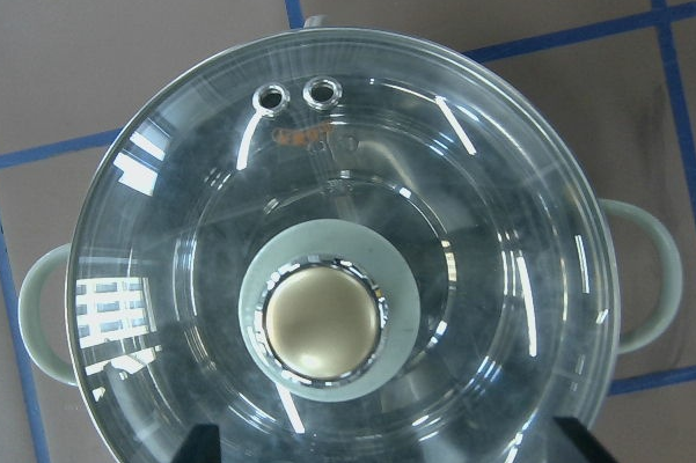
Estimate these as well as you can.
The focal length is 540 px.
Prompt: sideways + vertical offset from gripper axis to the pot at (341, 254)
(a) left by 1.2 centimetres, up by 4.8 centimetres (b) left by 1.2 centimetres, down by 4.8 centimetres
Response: a

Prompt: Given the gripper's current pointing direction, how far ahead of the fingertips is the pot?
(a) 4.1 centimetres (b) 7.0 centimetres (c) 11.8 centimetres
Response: a

